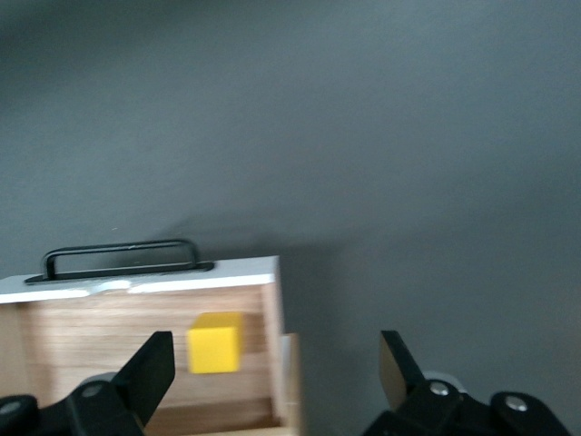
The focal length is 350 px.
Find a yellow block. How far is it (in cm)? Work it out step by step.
Location: (214, 336)
Edges: (214, 312), (214, 372)
Apparent size = 372 − 312 = 60 px
True size ≈ 6.3 cm
Distance = focal length × true size ÷ apparent size = 350 × 6.3 ÷ 60 = 36.8 cm
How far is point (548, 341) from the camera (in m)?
0.55
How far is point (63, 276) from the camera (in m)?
0.37
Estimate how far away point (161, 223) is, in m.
0.51
